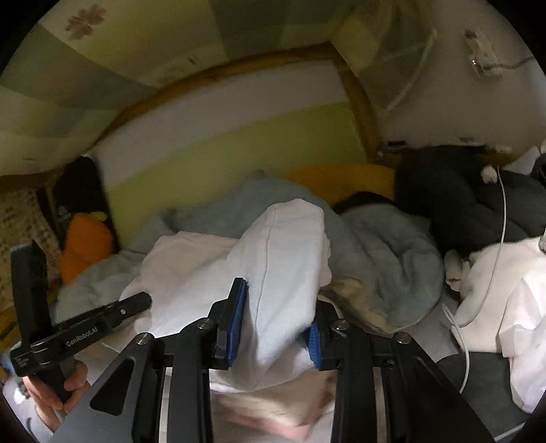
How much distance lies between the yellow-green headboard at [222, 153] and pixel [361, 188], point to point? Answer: ~62.8 centimeters
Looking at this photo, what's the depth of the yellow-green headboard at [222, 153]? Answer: ~91.3 centimeters
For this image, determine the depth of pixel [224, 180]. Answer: ~94.1 centimeters
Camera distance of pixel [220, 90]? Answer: ~82.4 centimeters
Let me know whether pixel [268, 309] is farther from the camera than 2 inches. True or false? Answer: true
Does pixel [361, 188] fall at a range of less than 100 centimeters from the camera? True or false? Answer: true
